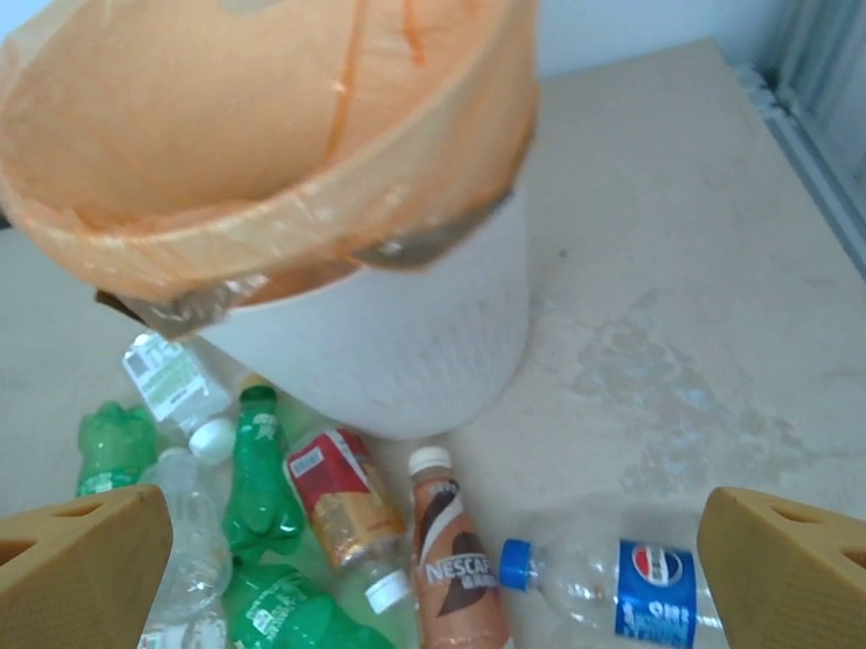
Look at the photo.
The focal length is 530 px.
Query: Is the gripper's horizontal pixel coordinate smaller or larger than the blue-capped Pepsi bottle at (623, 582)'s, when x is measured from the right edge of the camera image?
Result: larger
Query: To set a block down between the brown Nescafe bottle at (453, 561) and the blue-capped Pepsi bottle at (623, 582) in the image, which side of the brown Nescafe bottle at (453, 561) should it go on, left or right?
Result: right
